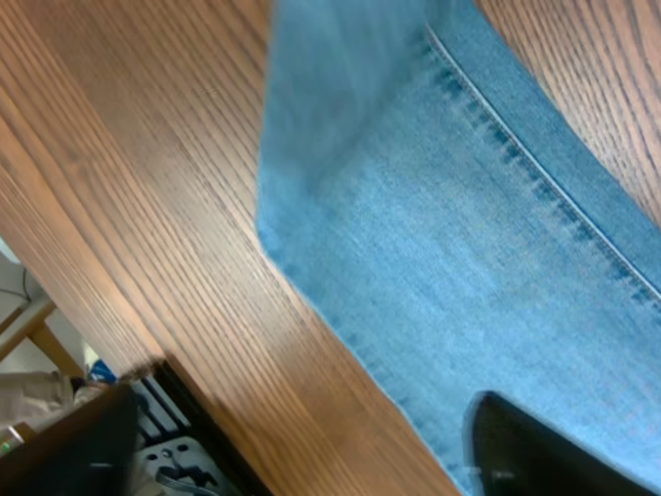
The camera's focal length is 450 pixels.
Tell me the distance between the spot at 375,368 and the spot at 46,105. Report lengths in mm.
~271 millimeters.
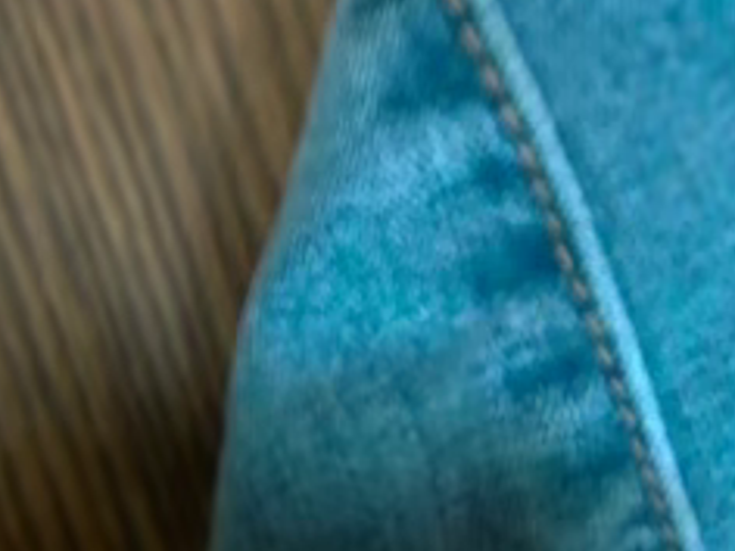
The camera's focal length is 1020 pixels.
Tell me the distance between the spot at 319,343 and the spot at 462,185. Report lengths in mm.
~18 millimeters.
